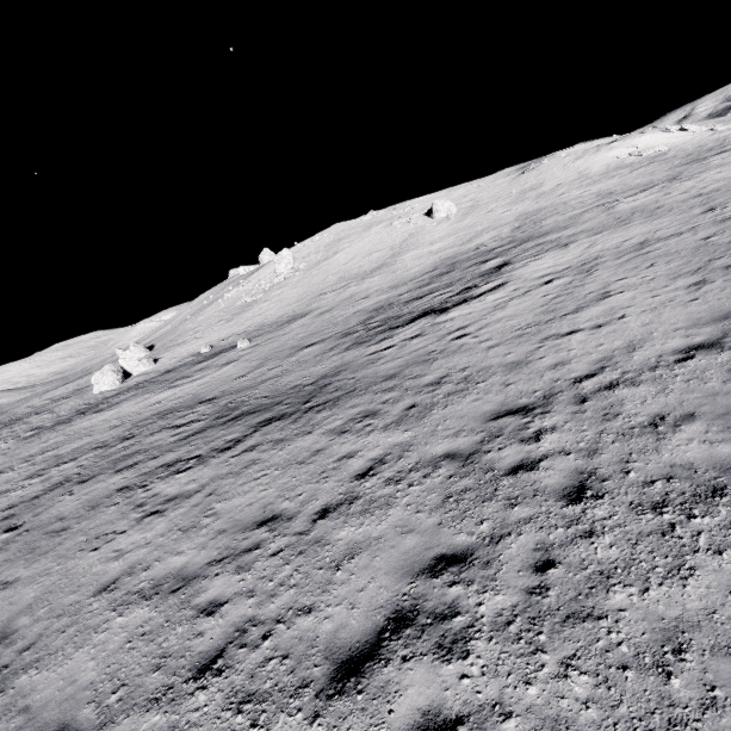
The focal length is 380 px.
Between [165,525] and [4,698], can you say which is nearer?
[4,698]

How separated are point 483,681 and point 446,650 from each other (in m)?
0.51

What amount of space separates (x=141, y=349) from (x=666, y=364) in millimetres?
55278

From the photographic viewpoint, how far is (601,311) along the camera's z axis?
38.7 feet

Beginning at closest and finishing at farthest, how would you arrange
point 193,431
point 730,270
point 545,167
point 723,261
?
point 730,270
point 723,261
point 193,431
point 545,167

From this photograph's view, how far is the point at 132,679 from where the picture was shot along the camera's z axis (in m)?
5.51

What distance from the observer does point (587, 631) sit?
4.02m

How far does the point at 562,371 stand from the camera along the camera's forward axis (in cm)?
932

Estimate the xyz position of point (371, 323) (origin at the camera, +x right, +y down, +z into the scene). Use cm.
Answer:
(33, -241, 2211)

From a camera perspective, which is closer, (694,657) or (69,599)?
(694,657)

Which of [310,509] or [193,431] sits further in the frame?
[193,431]

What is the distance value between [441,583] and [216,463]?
866 centimetres

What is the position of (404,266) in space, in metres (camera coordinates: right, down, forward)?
(3.86, -9.78, 37.88)

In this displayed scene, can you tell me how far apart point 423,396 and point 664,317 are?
258 inches

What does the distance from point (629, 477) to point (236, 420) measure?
12.9m

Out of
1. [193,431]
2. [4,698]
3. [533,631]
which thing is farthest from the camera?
[193,431]

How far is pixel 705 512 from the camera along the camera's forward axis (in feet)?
15.7

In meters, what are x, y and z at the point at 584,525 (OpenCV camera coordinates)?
(2.99, 2.18, 5.20)

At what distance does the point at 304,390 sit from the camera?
15.2 meters

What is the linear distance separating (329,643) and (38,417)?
4324 centimetres

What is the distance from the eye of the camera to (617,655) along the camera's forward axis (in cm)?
374

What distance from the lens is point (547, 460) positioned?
6636 mm

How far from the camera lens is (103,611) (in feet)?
23.6
